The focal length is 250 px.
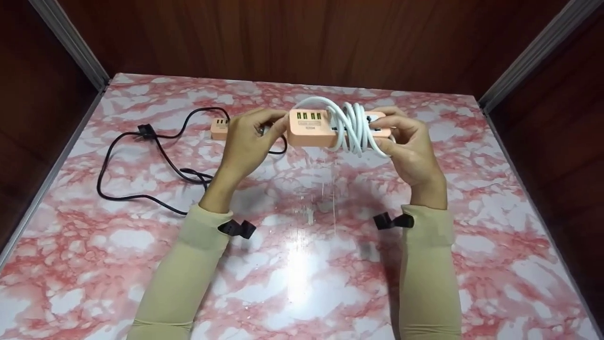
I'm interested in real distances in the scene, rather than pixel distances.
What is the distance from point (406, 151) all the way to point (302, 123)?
0.162 m

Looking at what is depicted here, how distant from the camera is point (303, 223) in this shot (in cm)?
53.5

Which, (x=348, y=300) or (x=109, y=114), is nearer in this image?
(x=348, y=300)

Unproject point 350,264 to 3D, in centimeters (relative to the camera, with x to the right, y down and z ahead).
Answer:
(10.6, 18.5, 49.8)

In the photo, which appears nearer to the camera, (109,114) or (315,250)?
(315,250)

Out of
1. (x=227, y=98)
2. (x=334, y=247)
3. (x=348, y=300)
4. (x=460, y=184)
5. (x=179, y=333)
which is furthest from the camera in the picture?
(x=227, y=98)

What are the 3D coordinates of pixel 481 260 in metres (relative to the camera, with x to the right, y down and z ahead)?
(0.388, 0.186, 0.522)

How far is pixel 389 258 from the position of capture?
510 mm

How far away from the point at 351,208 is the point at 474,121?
1.623ft

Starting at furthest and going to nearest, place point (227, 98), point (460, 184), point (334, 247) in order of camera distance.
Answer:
point (227, 98) > point (460, 184) > point (334, 247)

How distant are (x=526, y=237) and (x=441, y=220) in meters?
0.343

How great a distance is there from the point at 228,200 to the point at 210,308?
0.671 ft

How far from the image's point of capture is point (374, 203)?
22.55 inches

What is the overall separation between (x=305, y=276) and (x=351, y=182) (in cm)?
24.0

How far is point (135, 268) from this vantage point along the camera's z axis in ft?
1.526

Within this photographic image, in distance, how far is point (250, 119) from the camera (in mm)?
385

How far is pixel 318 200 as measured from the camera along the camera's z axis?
0.565 metres

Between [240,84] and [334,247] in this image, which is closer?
[334,247]

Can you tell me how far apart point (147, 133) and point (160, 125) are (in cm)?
6.3

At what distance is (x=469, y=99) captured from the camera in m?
0.784

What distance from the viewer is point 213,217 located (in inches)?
14.64

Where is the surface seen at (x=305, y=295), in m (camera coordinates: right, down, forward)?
(0.016, 0.229, 0.465)

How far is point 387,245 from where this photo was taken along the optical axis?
52.3cm
